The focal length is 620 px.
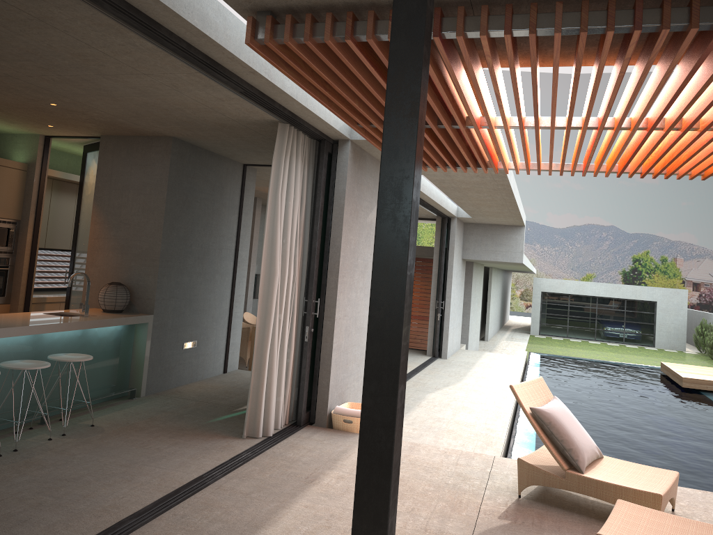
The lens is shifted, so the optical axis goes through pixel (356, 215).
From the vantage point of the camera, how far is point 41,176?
25.3 feet

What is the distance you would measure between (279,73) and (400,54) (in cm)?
272

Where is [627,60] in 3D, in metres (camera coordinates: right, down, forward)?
(1.34, -0.77, 3.06)

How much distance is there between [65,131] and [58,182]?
142 cm

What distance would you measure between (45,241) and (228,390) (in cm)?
329

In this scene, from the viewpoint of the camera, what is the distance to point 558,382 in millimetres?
12175

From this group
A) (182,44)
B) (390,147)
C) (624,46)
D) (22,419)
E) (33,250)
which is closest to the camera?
(390,147)

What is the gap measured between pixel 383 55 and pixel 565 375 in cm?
1152

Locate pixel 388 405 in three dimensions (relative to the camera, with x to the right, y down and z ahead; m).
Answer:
(0.11, 0.63, 2.05)

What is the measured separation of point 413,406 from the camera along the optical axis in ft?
29.2

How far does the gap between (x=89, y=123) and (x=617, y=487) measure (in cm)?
609

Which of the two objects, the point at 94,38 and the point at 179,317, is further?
the point at 179,317

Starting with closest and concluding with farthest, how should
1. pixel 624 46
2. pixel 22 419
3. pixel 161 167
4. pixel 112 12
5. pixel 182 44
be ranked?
pixel 624 46 → pixel 112 12 → pixel 182 44 → pixel 22 419 → pixel 161 167

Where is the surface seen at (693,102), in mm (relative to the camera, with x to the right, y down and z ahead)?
(1994, -669, 3644)

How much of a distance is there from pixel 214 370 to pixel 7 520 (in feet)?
15.6

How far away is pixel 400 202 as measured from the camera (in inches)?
82.9

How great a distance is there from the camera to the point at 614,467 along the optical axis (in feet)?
15.6

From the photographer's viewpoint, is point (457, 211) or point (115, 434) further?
point (457, 211)

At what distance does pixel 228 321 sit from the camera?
860cm

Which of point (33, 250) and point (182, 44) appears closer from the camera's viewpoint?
point (182, 44)

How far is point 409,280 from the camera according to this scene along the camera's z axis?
2.11m

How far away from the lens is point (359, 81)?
13.1 ft

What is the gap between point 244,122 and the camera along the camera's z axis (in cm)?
609
